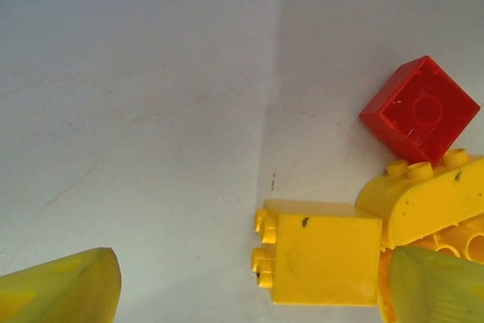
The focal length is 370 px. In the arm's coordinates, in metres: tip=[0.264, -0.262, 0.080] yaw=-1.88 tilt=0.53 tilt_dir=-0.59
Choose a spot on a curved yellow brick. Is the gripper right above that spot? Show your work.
Curved yellow brick: at (419, 200)
Going straight down, the gripper lands at: (231, 220)
Error right in the image ≈ 0.067 m
Error up in the image ≈ 0.011 m
Image right, in the arm's axes = (cos(yaw), sin(yaw)) = (cos(-1.88), sin(-1.88)) = (-0.304, -0.953)
Image up, in the arm's axes = (-sin(yaw), cos(yaw)) = (0.953, -0.304)
Move = error right × image right + error up × image up = 0.067 × (-0.304, -0.953) + 0.011 × (0.953, -0.304) = (-0.010, -0.067) m
New position = tip + move = (0.264, -0.262) + (-0.010, -0.067) = (0.254, -0.329) m
Distance to move = √((-0.010)² + (-0.067)²) = 0.068 m
Lined up (within 0.02 m)? 0.068 ≥ 0.02, so no
